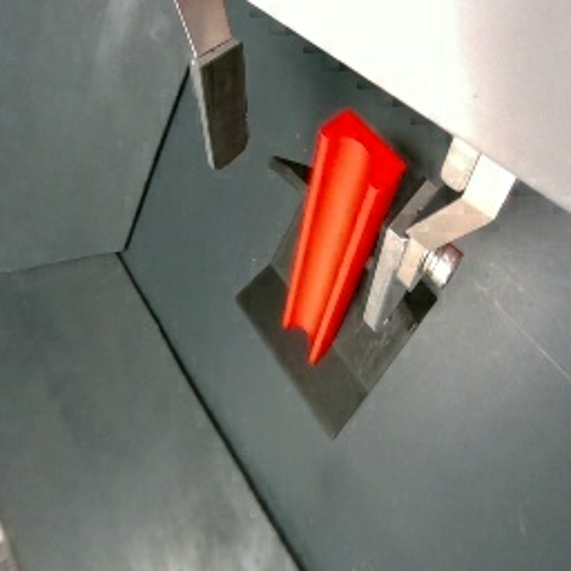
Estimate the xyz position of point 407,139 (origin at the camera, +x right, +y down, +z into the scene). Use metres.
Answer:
(0.093, -0.080, 0.252)

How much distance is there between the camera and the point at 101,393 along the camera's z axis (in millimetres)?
383

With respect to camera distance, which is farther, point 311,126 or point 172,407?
point 172,407

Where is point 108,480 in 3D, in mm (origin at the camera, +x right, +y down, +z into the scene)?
(-174, 150, 352)

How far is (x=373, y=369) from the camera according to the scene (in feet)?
0.895

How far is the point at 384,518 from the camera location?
11.23 inches

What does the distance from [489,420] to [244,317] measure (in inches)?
8.48

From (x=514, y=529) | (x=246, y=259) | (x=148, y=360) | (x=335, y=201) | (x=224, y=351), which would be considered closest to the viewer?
(x=335, y=201)

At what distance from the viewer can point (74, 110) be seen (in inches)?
14.24

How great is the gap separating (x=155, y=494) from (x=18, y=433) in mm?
159

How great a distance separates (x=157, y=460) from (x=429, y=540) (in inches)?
10.22

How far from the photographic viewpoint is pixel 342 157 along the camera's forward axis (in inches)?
7.20

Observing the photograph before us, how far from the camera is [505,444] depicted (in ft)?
0.770

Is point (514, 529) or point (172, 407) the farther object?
point (172, 407)

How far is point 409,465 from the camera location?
0.271 meters

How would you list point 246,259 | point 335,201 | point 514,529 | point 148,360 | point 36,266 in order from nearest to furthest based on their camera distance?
point 335,201 < point 514,529 < point 246,259 < point 148,360 < point 36,266

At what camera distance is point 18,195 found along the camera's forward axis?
0.398 m

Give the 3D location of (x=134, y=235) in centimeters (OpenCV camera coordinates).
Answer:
(-17.8, -4.6, 42.8)

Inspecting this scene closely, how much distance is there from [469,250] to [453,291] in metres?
0.023

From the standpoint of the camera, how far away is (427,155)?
0.808ft

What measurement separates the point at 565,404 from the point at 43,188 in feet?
1.653

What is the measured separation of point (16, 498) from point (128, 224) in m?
0.242

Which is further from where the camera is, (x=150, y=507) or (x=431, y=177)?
(x=150, y=507)
